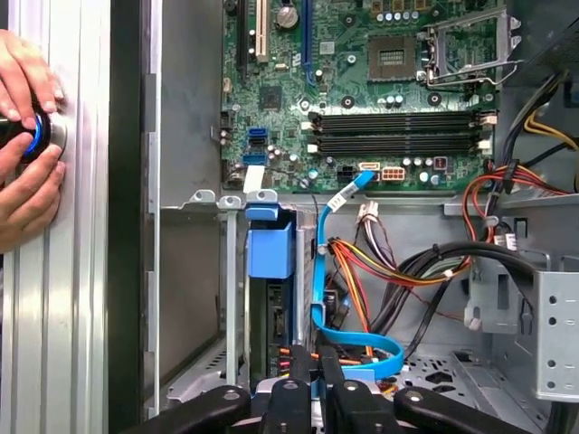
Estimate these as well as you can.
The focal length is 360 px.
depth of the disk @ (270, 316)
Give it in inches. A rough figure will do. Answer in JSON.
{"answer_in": 8}
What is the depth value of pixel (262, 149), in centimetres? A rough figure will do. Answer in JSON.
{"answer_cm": 34}
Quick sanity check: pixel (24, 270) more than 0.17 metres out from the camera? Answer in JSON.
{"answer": true}
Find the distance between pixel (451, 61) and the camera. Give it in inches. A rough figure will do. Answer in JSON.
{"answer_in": 12}
